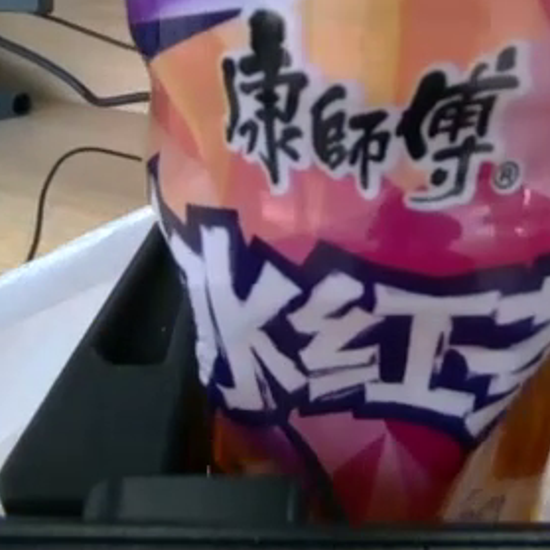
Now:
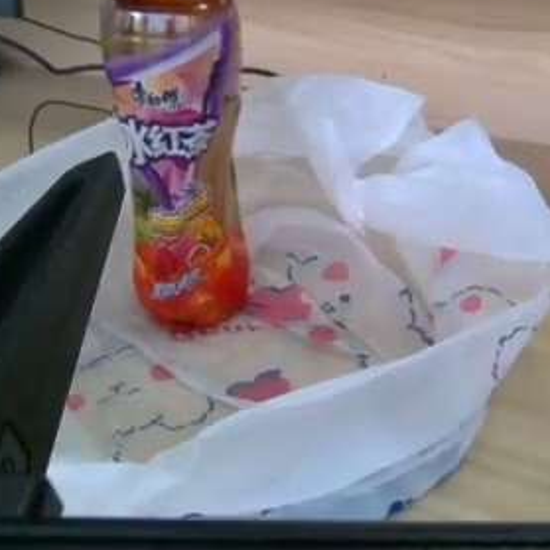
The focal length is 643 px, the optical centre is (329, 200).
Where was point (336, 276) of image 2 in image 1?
out of view
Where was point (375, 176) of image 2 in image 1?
out of view
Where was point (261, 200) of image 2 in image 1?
hidden
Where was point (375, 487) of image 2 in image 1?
out of view
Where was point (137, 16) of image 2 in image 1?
out of view
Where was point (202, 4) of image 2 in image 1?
out of view
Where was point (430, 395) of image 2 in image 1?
out of view
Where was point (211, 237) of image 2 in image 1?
out of view
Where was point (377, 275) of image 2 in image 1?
out of view
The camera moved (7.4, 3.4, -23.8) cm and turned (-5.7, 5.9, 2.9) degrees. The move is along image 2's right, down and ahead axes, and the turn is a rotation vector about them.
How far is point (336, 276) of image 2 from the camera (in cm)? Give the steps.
In image 1: out of view, so can't triangulate
Estimated depth ≈ 40.6 cm
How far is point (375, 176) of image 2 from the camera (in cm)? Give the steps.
In image 1: out of view, so can't triangulate
Estimated depth ≈ 34.2 cm
